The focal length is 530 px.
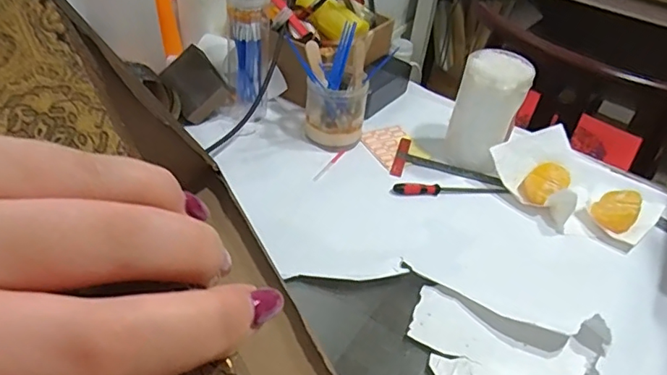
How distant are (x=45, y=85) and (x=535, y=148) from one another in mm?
635

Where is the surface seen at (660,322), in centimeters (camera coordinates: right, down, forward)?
(34.2, 14.1, 55.6)

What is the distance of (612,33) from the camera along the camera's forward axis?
1555 mm

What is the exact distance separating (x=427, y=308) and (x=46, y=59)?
450 mm

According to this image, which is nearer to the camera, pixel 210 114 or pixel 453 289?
pixel 453 289

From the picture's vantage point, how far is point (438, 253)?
1.993 ft

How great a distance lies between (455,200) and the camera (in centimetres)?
67.4

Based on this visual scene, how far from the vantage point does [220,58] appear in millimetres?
758

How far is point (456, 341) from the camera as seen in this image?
0.524 metres

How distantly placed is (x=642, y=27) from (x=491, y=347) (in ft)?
4.429

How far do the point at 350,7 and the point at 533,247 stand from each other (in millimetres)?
432

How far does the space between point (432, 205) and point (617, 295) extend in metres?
0.224

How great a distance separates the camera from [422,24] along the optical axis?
1705 millimetres

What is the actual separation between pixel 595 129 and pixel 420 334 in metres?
1.060

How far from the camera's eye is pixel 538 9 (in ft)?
5.477

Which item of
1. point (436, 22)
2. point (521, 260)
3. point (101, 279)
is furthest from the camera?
point (436, 22)

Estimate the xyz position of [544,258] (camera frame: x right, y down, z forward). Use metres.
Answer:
(0.243, 0.082, 0.614)

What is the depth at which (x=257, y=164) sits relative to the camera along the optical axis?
68.8cm

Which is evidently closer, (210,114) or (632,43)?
(210,114)

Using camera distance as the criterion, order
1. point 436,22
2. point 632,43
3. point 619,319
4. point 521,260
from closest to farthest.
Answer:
point 619,319 < point 521,260 < point 632,43 < point 436,22

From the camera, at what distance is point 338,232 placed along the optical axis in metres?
0.614

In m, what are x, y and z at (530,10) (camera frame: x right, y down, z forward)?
(0.625, -0.561, 1.688)

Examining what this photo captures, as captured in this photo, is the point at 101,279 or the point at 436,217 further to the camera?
the point at 436,217
